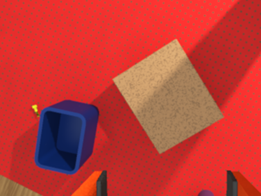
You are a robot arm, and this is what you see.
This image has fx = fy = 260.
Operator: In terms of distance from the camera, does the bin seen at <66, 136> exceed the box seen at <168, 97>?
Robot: Yep.
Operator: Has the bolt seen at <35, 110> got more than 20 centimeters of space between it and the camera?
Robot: Yep.
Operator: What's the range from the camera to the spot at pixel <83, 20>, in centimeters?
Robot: 40.1 centimeters.
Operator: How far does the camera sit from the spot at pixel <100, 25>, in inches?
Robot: 15.7 inches.
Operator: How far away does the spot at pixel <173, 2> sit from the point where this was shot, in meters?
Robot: 0.371 meters.
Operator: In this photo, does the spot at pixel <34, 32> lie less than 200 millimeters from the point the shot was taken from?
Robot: Nope.
